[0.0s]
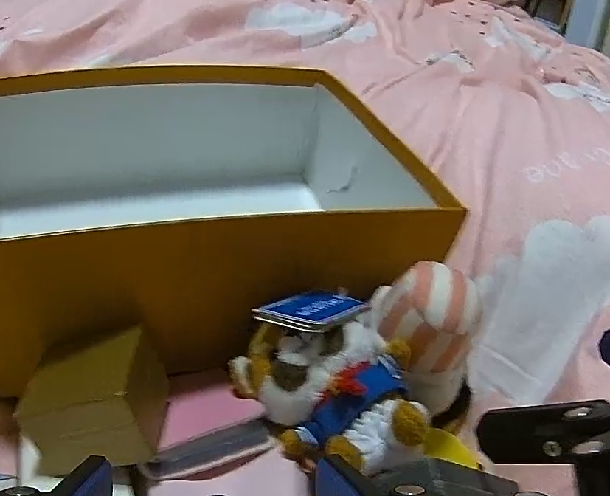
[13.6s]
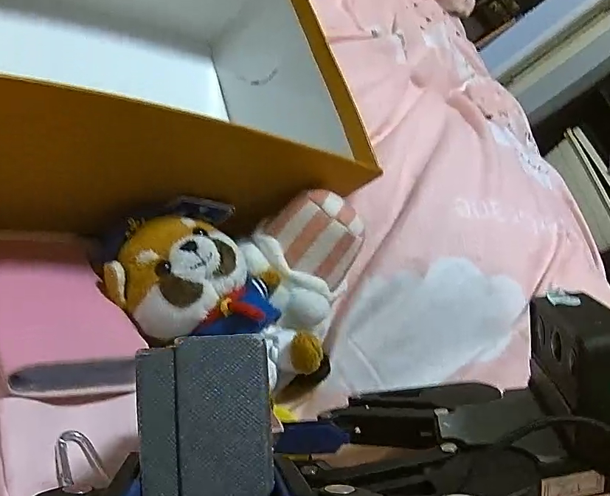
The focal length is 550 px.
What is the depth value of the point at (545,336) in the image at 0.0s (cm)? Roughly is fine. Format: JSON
{"value_cm": 32}
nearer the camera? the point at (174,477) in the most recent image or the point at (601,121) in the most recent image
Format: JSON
{"value": "point at (174,477) in the most recent image"}
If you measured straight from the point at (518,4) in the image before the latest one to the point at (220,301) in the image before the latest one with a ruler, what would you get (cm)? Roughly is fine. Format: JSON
{"value_cm": 150}
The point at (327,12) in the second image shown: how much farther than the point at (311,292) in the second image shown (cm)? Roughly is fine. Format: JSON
{"value_cm": 41}
